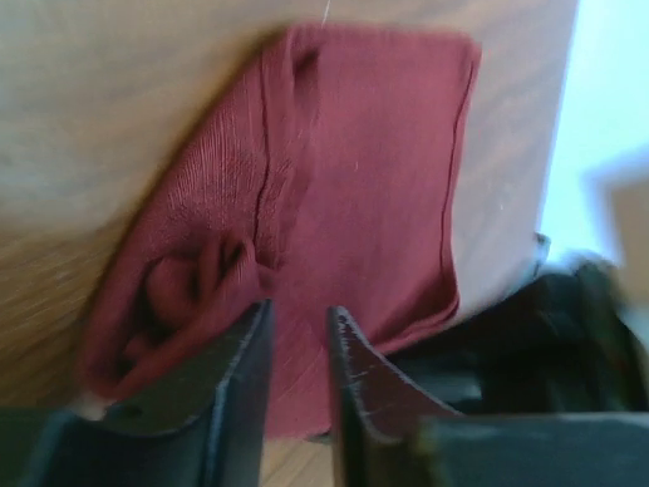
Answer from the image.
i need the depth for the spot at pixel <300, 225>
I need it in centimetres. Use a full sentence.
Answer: From the lens, the spot at pixel <300, 225> is about 20.6 cm away.
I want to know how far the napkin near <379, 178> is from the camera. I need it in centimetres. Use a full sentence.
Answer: From where the picture was taken, the napkin near <379, 178> is about 25.2 cm away.
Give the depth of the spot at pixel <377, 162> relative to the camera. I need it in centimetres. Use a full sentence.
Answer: The range from the camera to the spot at pixel <377, 162> is 24.6 cm.
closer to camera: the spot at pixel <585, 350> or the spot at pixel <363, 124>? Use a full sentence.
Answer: Depth-wise, of the spot at pixel <585, 350> and the spot at pixel <363, 124>, the nearer is the spot at pixel <585, 350>.
